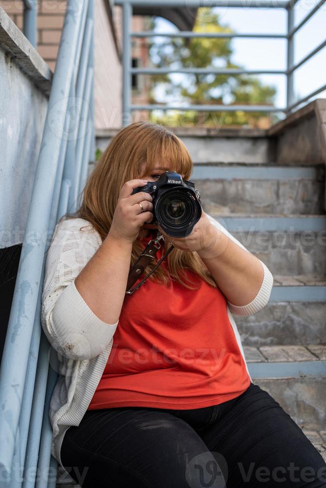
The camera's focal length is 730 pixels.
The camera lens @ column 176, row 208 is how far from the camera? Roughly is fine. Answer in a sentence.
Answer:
The camera sees the camera lens @ column 176, row 208 at a depth of 5 feet.
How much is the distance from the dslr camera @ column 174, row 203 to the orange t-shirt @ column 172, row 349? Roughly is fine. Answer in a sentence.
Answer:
Between the dslr camera @ column 174, row 203 and the orange t-shirt @ column 172, row 349, the distance is 1 foot.
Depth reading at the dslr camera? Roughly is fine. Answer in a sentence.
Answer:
Looking through the camera, the dslr camera is about 5 feet away.
